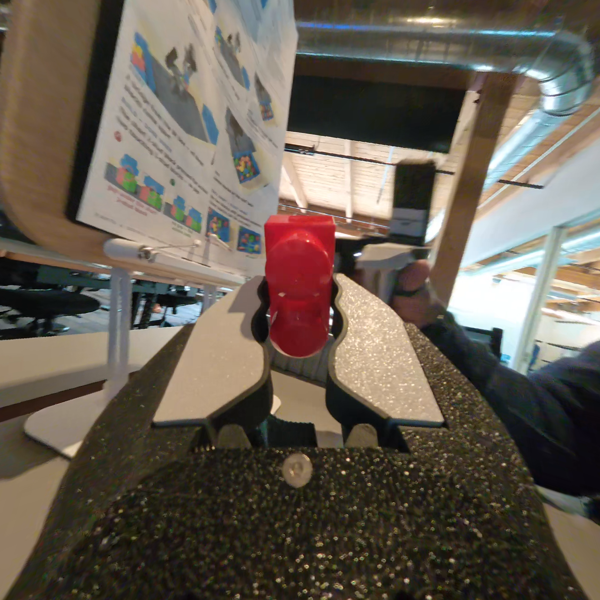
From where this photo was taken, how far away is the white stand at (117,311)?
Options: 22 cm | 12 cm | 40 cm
22 cm

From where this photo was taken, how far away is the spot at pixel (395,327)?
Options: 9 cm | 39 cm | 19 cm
9 cm

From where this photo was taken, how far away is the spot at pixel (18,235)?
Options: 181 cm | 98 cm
181 cm

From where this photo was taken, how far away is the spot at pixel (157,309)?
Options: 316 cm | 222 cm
316 cm

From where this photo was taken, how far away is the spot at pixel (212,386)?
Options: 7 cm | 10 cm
7 cm

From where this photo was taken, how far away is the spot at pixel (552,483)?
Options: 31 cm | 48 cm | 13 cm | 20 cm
31 cm

